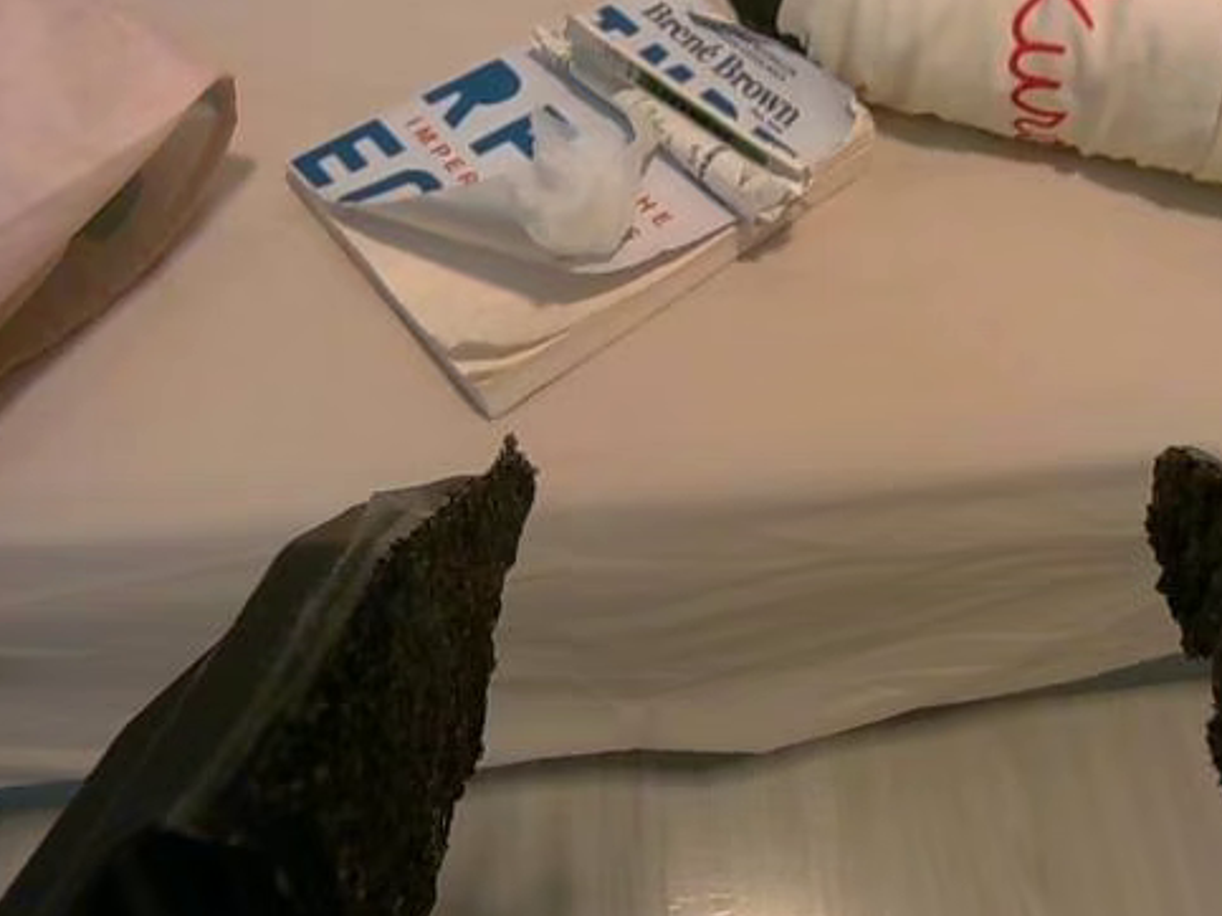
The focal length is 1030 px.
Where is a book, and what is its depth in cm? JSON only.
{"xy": [527, 206], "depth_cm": 39.7}
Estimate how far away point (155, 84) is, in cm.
35.2
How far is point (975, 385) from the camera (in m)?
0.40
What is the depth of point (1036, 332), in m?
0.41
